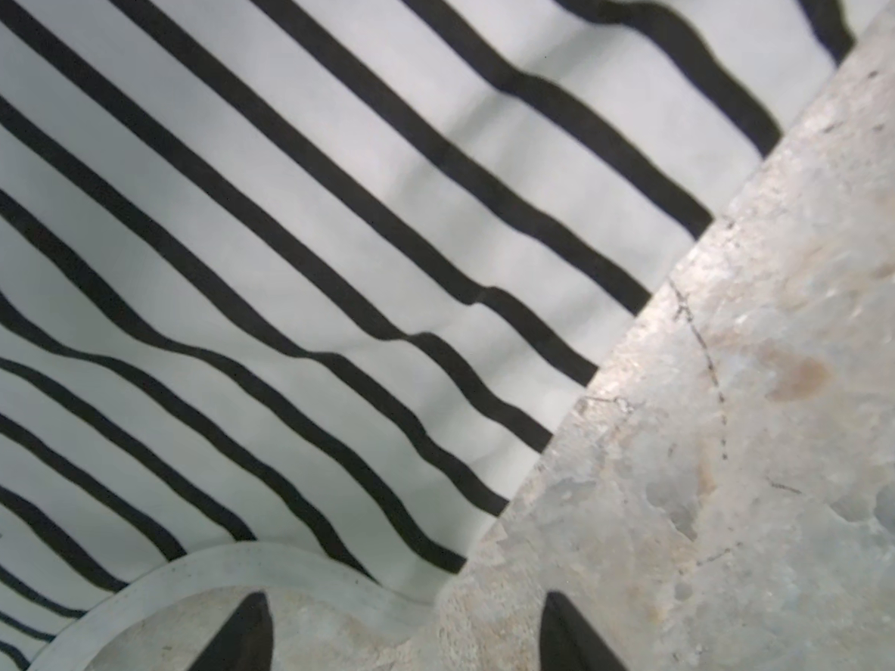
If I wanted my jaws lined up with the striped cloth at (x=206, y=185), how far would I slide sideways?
Left by 0.044 m.
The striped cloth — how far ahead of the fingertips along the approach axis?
0.056 m.
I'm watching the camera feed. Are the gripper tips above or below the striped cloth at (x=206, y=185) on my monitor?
Below.
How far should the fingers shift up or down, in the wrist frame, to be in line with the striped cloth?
Up by 0.062 m.
